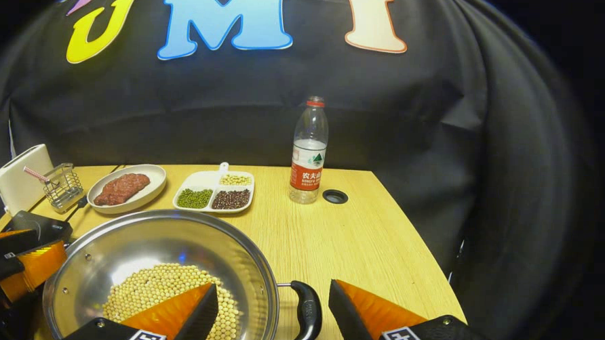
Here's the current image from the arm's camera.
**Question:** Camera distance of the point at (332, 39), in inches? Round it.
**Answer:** 18 in

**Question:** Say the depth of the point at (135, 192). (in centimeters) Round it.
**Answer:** 40 cm

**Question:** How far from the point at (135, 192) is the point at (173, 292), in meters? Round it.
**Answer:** 0.33 m

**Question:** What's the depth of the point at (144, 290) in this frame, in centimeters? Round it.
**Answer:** 18 cm

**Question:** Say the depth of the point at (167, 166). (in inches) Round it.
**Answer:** 22 in

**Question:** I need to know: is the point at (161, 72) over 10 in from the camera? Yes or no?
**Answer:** Yes

